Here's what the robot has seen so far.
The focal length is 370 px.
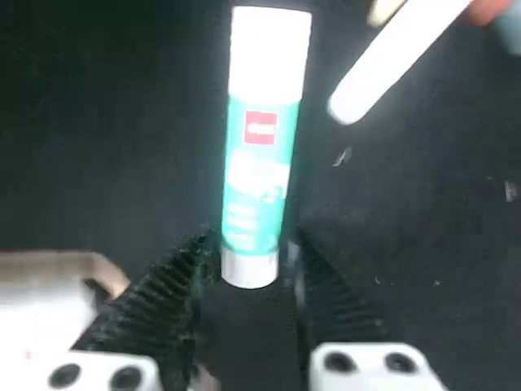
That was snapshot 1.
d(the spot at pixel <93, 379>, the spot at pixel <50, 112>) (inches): 3.4
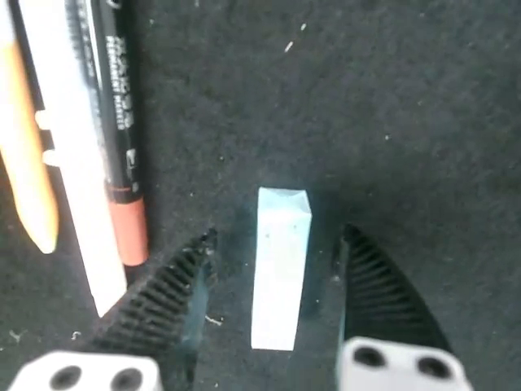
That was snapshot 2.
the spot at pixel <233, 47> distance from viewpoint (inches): 4.1
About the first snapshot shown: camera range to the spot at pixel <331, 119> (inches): 5.1
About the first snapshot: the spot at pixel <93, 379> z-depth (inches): 2.8
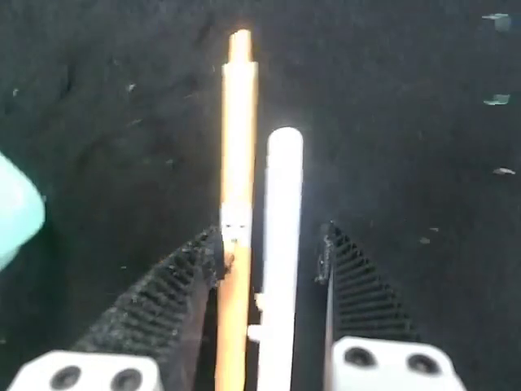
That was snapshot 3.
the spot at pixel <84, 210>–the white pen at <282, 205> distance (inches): 3.0
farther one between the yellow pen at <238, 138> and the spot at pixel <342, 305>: yellow pen at <238, 138>
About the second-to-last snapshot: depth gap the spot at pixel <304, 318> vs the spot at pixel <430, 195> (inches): 1.1
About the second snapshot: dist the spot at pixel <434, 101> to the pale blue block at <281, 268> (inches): 2.8
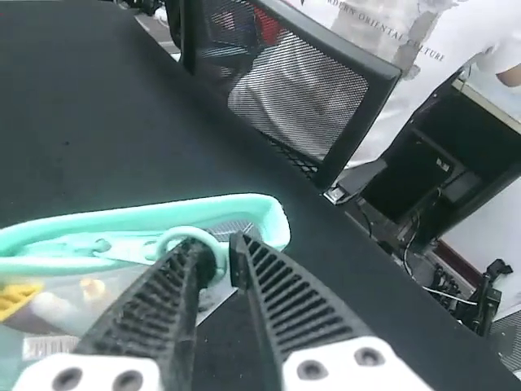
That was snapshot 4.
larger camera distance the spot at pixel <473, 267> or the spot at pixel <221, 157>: spot at pixel <473, 267>
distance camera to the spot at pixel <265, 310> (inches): 3.8
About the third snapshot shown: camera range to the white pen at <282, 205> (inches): 5.7
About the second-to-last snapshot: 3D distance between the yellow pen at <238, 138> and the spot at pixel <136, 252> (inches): 2.3
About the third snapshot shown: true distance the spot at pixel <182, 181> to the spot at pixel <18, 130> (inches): 2.5
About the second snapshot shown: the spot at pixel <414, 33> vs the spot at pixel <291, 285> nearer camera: spot at pixel <414, 33>
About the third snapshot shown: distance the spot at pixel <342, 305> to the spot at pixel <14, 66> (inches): 5.6
